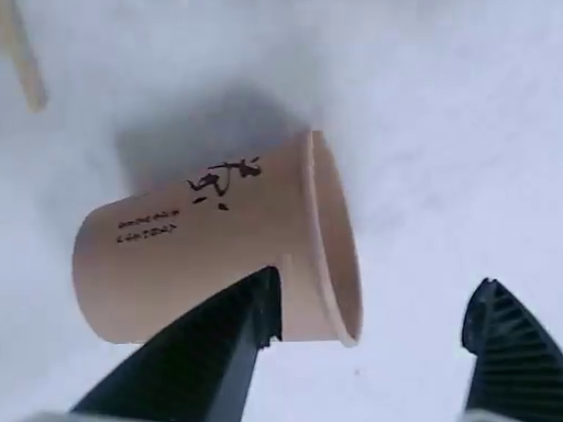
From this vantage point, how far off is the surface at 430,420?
About 260 mm

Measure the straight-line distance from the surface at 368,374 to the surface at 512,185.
About 117 mm

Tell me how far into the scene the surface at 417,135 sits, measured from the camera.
About 196 mm

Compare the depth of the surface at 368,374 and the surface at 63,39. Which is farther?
The surface at 368,374

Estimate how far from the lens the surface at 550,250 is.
About 215 mm

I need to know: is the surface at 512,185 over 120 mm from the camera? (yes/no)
Yes

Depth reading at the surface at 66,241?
About 226 mm

